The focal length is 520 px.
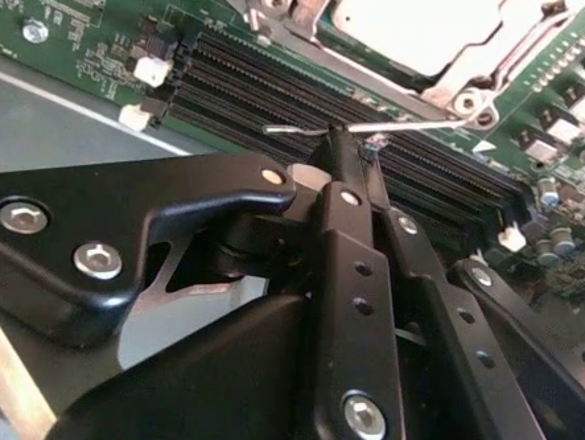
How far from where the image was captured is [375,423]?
6.4 centimetres

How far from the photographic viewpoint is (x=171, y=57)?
15.7 cm

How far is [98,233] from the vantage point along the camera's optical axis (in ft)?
0.254

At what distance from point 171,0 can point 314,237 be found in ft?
0.323

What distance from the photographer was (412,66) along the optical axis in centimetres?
15.7

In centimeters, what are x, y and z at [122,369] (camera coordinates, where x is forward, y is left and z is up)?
(7.3, 2.3, -2.0)

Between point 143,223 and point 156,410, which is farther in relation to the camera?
point 143,223

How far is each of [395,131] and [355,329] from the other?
0.396ft

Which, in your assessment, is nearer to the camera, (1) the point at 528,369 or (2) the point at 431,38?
(1) the point at 528,369

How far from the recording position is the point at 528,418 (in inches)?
2.97

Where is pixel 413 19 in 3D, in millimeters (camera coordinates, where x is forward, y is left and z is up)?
(146, -35, 57)

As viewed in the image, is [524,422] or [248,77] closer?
[524,422]

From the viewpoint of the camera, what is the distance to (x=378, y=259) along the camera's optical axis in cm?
9.8

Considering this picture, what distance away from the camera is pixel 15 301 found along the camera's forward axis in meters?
0.070

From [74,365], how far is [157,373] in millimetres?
13

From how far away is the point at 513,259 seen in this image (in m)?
0.233

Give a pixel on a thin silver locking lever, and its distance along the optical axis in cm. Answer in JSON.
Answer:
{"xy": [423, 124], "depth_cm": 17.7}

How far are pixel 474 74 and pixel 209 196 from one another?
10.2 centimetres
